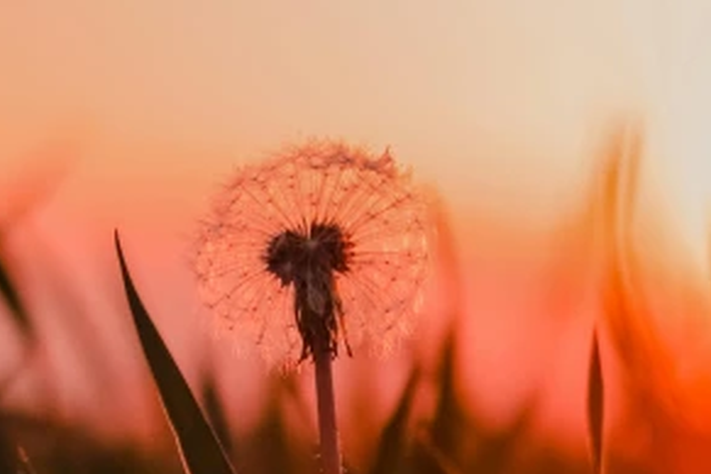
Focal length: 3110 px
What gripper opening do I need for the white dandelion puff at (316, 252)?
~47 mm
